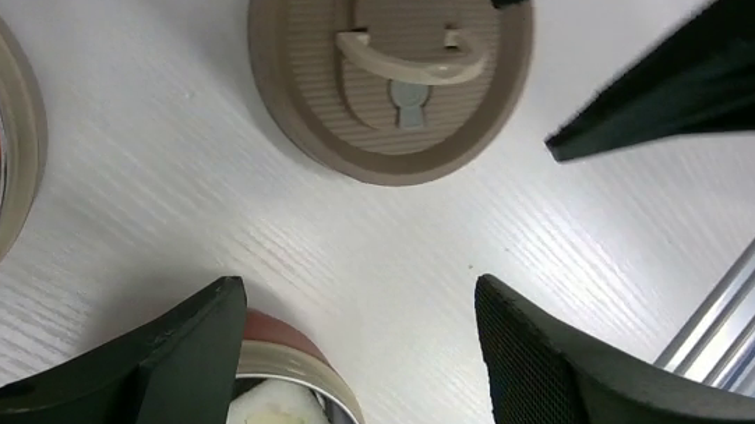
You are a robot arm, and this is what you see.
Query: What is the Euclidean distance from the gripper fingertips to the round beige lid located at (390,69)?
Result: Something like 8.2 centimetres.
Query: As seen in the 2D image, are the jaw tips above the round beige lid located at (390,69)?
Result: No.
